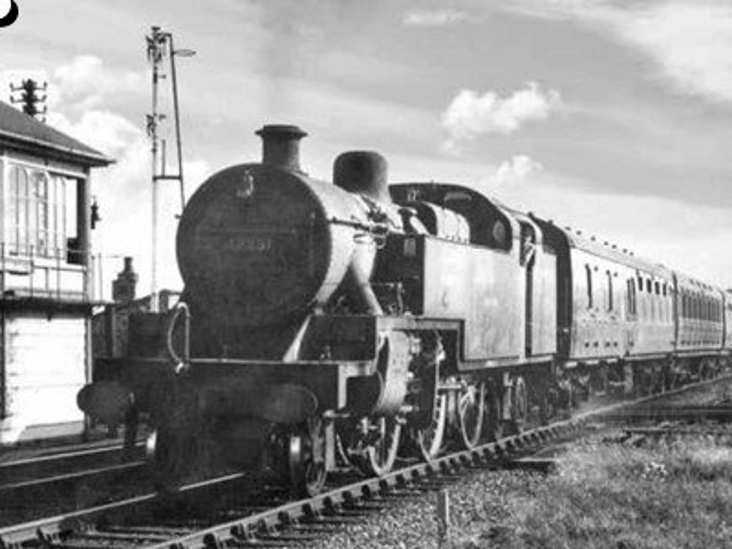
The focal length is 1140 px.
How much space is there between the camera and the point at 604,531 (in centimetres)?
873

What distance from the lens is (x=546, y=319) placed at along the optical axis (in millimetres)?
17116

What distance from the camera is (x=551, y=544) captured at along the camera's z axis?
27.0ft

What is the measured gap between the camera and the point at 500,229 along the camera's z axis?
1506 cm

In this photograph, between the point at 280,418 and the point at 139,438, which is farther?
the point at 139,438

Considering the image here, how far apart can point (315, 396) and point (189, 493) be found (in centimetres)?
195

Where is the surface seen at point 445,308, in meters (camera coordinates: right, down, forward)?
(0.89, 0.38, 12.81)

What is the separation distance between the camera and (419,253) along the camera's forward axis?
12.0 meters

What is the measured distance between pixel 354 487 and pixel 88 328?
10809mm

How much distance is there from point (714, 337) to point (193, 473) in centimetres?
2878

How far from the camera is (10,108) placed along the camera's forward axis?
20.8 metres

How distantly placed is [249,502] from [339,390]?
1.54 metres

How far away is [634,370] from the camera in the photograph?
2697 centimetres

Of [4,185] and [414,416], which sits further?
[4,185]

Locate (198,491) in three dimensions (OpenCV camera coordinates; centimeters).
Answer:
(-167, 216, 1128)

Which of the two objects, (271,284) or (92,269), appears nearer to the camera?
(271,284)

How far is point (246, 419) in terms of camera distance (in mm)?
10571

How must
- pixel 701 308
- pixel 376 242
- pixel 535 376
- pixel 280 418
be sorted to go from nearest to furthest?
pixel 280 418
pixel 376 242
pixel 535 376
pixel 701 308

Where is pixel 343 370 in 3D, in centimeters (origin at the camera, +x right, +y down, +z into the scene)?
(-21, 86, 1022)

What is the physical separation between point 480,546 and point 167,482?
3696 mm

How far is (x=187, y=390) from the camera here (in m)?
10.5

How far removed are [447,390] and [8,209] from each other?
9091 mm

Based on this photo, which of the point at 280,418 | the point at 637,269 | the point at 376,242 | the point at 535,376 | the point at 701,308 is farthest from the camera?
the point at 701,308
